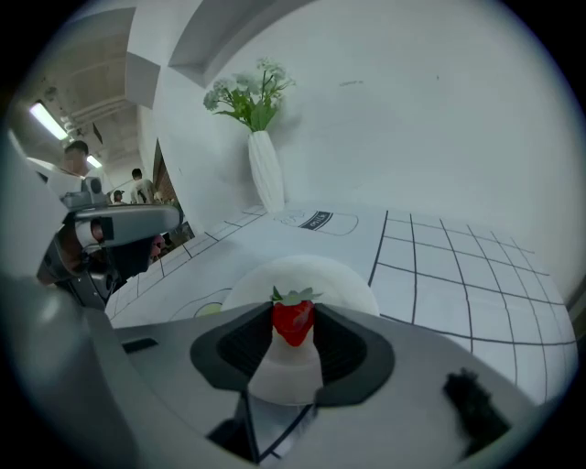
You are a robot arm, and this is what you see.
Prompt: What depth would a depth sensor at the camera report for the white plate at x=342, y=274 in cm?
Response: Roughly 14.8 cm from the viewpoint.

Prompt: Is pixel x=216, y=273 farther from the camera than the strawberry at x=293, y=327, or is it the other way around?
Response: It would be pixel x=216, y=273.

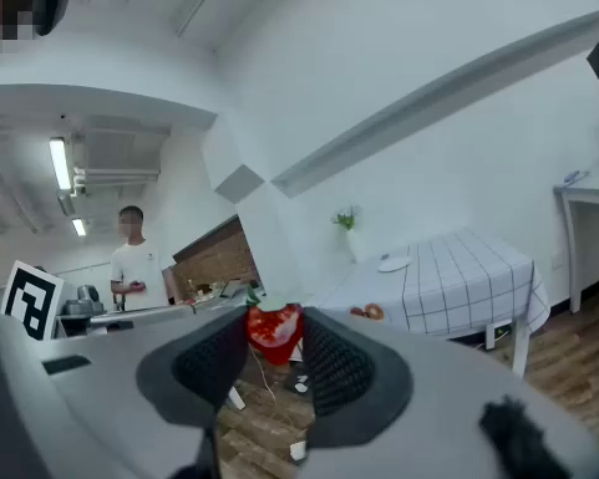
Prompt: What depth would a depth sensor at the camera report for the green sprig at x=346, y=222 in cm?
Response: Roughly 105.3 cm from the viewpoint.

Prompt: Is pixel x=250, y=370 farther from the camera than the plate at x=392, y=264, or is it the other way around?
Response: It would be pixel x=250, y=370.

